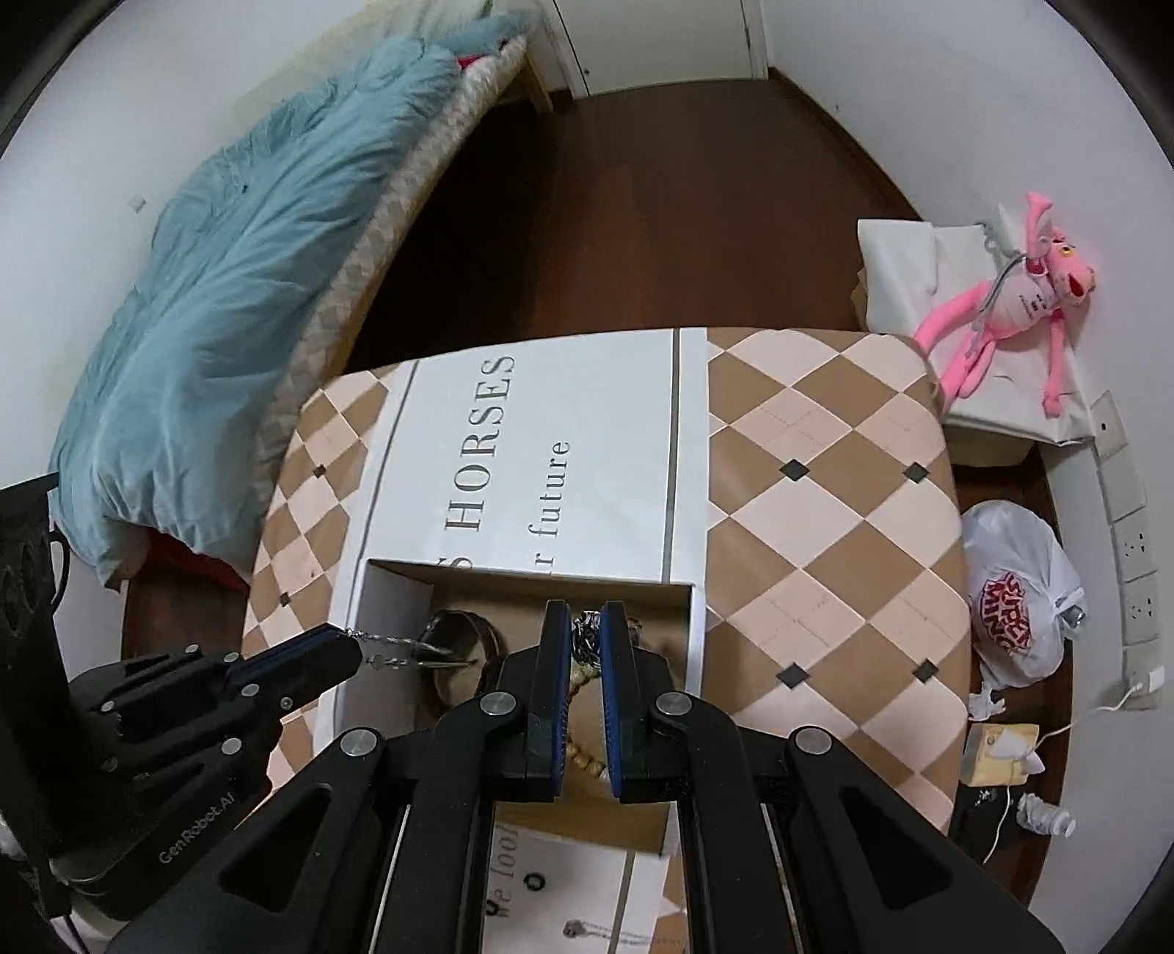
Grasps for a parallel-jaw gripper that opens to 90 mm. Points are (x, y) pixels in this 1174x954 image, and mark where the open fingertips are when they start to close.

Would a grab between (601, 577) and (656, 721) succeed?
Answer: No

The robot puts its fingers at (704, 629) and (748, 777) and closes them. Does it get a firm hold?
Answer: No

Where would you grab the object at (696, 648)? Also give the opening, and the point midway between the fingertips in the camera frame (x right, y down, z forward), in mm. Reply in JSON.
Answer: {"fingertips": [[658, 632], [710, 573]], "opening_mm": 37, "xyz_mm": [47, 48, 203]}

